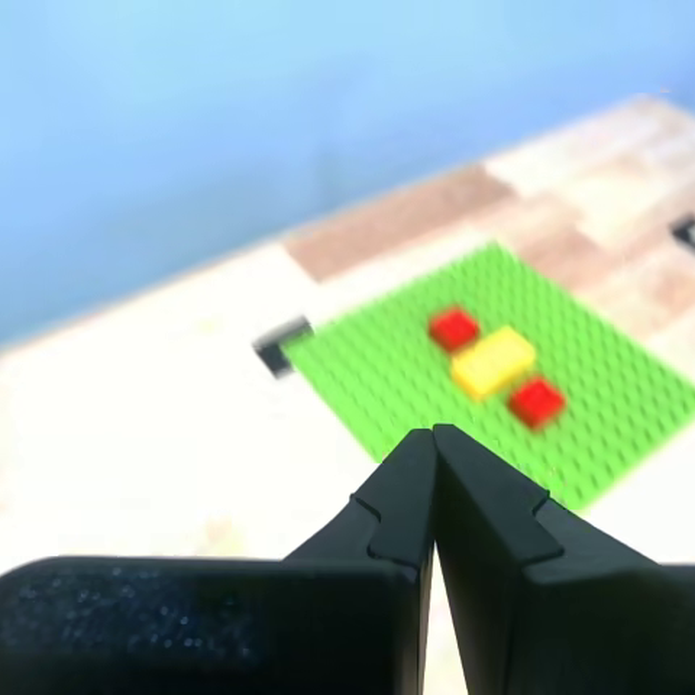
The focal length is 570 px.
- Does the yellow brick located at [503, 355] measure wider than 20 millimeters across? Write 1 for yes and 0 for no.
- 1
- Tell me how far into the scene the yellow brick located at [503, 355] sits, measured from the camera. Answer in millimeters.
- Approximately 461 millimeters
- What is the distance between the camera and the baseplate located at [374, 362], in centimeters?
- Approximately 47.9 centimeters
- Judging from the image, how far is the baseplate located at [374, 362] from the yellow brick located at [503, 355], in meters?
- Approximately 0.106 meters
